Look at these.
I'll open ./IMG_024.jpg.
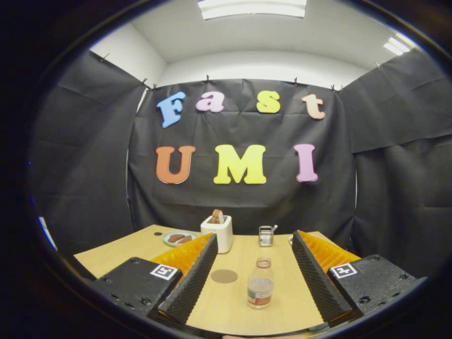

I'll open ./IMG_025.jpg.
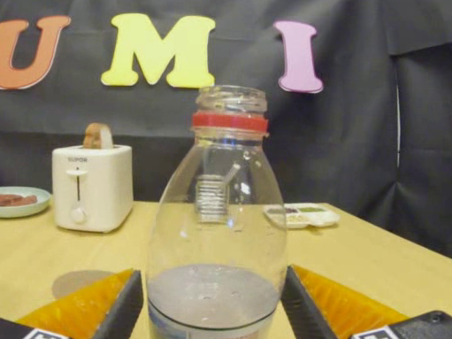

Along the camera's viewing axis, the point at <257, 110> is 11.9 cm out.
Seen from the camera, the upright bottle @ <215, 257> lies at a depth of 10.8 cm.
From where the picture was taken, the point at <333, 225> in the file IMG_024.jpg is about 85.9 cm away.
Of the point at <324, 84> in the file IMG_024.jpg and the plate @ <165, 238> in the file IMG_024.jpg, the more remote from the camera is the point at <324, 84> in the file IMG_024.jpg.
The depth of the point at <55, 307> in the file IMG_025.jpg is 9.1 cm.
